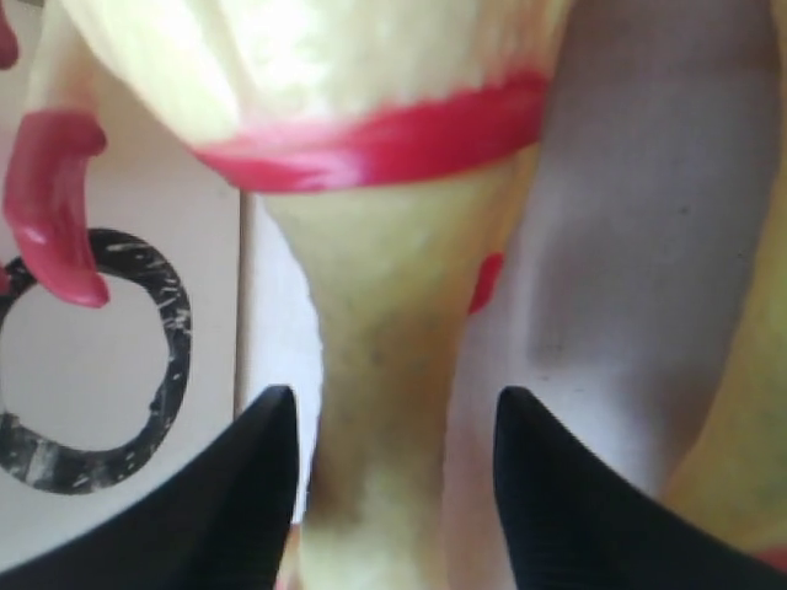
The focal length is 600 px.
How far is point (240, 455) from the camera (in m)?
0.09
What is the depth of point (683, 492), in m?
0.10
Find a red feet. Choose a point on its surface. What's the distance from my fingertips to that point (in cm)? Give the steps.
Where the fingertips would meet: at (400, 428), depth ~ 12.0 cm
Red feet: at (55, 141), depth ~ 11.9 cm
Forward = object depth - fingertip depth = 11.9 - 12.0 = -0.1 cm
Right of the fingertips ~ -6.7 cm
Down from the fingertips ~ -5.6 cm
Total distance = sqrt(forward**2 + right**2 + down**2) = sqrt((-0.1)**2 + (-6.7)**2 + (-5.6)**2) = 8.7 cm
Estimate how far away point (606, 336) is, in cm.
13.5
